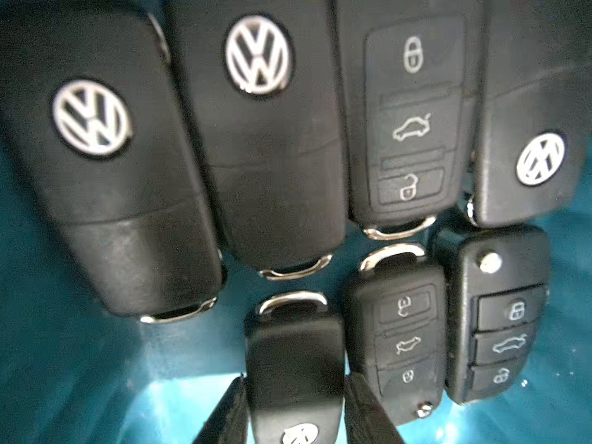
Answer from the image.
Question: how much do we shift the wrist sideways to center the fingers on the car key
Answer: Left 0.1cm.

